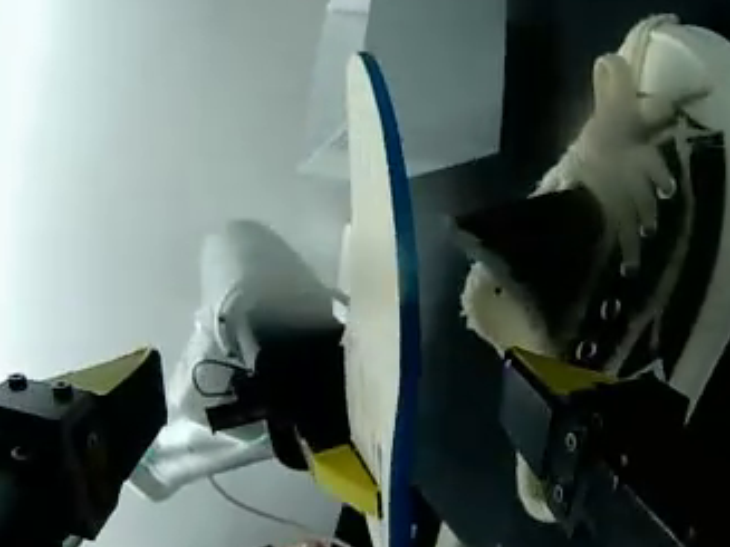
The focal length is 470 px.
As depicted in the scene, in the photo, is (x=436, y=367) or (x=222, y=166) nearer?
(x=436, y=367)

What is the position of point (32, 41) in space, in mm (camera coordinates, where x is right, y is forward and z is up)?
(-1268, 1299, 830)

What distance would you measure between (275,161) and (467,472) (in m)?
1.36

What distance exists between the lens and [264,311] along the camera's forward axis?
33.4 centimetres

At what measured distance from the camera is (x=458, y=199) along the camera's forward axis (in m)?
0.49

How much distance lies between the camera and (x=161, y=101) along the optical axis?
1448mm

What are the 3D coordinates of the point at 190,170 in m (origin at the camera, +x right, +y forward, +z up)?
(-0.593, 1.502, 0.339)

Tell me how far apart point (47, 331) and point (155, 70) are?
1032 millimetres

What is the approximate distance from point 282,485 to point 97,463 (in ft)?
5.98

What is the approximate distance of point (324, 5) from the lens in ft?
5.00

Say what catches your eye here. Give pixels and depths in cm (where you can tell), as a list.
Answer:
- insole (378, 286)
- shoe (668, 202): 15.8 cm

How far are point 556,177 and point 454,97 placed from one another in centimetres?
22.8

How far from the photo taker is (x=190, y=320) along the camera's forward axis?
1558 mm

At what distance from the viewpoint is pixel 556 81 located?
0.33 m

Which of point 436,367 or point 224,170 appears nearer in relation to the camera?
point 436,367

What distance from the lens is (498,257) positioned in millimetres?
159

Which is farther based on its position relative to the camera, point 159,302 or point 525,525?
point 159,302

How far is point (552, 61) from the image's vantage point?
33.2cm
